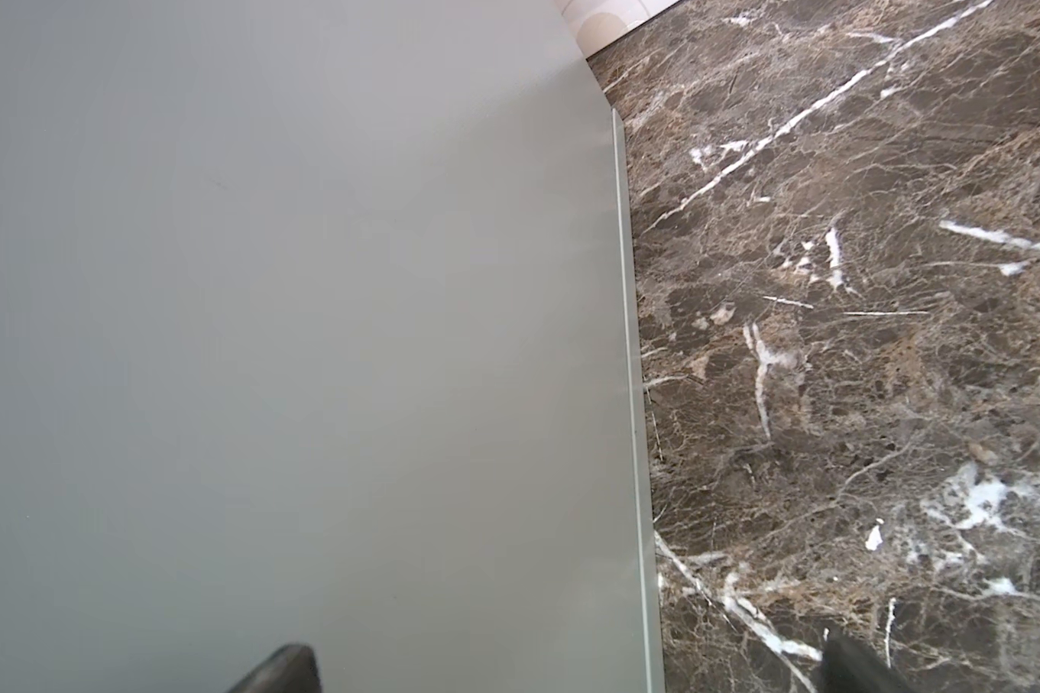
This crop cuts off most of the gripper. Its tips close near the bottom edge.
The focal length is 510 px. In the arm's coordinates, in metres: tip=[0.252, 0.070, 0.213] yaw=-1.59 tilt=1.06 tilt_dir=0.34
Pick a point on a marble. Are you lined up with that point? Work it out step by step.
Marble: pixel (967, 133)
Spot straight below the gripper: (783, 665)
Error right in the image ≈ 0.151 m
Error up in the image ≈ 0.254 m
Image right, in the arm's axes = (cos(yaw), sin(yaw)) = (cos(-1.59), sin(-1.59)) = (-0.019, -1.000)
Image up, in the arm's axes = (-sin(yaw), cos(yaw)) = (1.000, -0.019)
Move = error right × image right + error up × image up = 0.151 × (-0.019, -1.000) + 0.254 × (1.000, -0.019) = (0.251, -0.156) m
New position = tip + move = (0.252, 0.070) + (0.251, -0.156) = (0.503, -0.086) m
Distance to move = √(0.251² + (-0.156)²) = 0.296 m
Lined up (within 0.02 m)? 0.296 ≥ 0.02, so no
